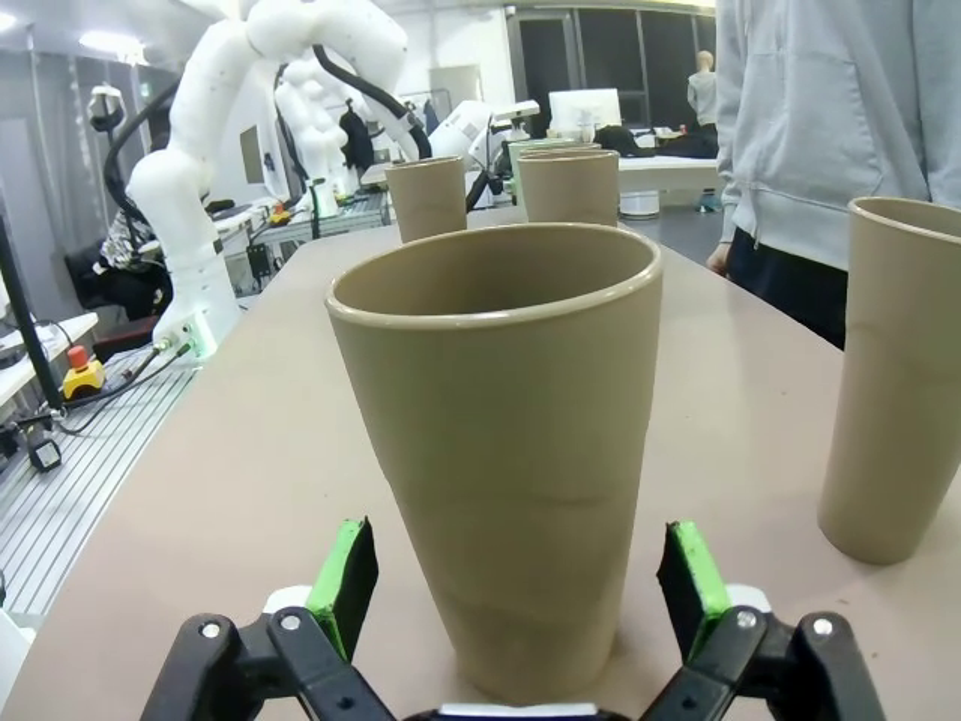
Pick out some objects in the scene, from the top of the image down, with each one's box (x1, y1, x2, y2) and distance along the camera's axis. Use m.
white computer monitor: [550, 89, 623, 141], 4.975 m
beige cup: [518, 149, 620, 227], 0.413 m
beige cup: [386, 158, 467, 243], 0.544 m
beige cup: [818, 198, 961, 563], 0.182 m
beige cup: [327, 224, 662, 704], 0.111 m
black office chair: [65, 242, 116, 311], 2.607 m

